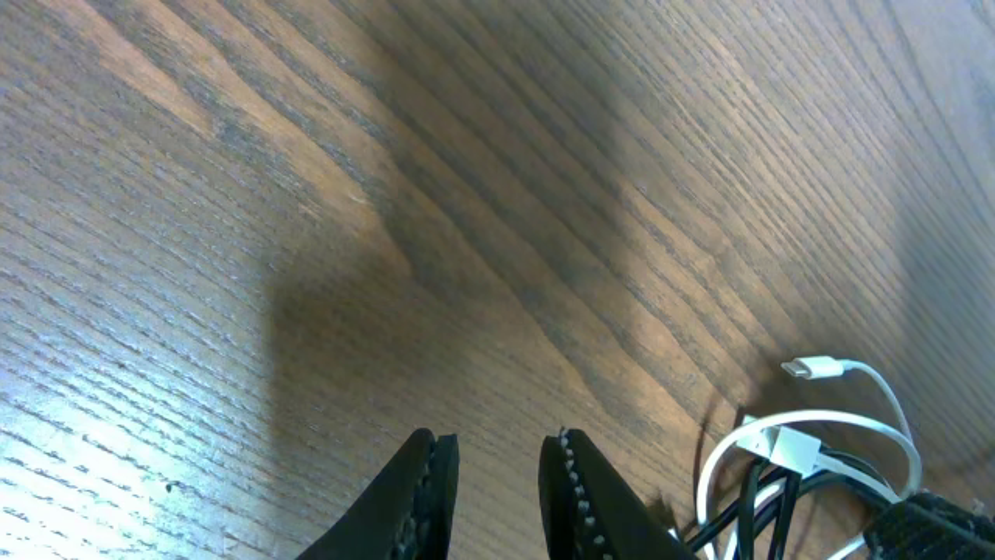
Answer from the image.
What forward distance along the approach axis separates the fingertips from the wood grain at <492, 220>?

7.6 centimeters from the fingertips.

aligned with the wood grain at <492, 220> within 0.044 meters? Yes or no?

Yes.

